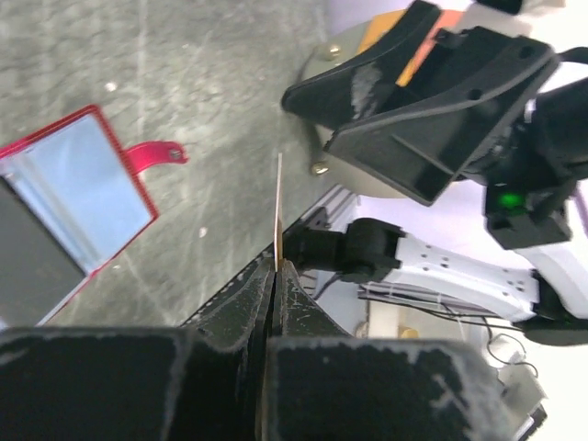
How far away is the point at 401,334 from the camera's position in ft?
3.11

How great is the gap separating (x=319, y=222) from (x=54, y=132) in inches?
17.37

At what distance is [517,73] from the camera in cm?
18.3

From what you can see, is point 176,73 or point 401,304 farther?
point 401,304

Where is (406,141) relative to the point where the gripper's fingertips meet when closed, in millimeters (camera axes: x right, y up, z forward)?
(61, 63, 47)

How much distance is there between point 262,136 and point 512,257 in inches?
21.67

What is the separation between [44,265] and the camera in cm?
22.9

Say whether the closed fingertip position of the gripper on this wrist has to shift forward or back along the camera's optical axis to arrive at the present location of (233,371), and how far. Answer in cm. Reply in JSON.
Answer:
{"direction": "back", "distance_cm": 10.1}

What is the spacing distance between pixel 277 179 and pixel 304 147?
0.10 metres

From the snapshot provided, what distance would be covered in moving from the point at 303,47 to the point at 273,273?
1.704 ft

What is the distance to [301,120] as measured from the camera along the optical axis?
0.56 m

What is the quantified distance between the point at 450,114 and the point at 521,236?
0.584 ft

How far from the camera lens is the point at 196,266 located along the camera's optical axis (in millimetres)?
370

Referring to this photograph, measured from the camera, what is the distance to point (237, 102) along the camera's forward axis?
415 mm

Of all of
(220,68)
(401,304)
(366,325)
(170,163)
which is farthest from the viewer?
(366,325)

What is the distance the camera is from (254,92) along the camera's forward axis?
44.5 centimetres

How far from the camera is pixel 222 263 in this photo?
0.41 metres

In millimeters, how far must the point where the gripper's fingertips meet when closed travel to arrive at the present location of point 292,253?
394

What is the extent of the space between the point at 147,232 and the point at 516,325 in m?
0.48

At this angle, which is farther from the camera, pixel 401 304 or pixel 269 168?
pixel 401 304

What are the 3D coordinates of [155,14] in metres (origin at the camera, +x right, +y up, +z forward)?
(-0.119, 0.180, 0.307)

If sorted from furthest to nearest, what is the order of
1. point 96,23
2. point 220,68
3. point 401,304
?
point 401,304
point 220,68
point 96,23

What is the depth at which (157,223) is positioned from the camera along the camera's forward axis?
0.32m

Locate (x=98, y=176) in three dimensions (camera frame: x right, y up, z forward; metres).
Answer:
(-0.140, 0.033, 0.258)

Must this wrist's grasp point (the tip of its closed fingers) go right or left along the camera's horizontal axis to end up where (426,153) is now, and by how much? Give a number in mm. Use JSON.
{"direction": "right", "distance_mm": 75}

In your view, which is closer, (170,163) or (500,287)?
(170,163)

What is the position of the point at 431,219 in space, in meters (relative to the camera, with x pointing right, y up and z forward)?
(0.295, 0.008, 0.766)
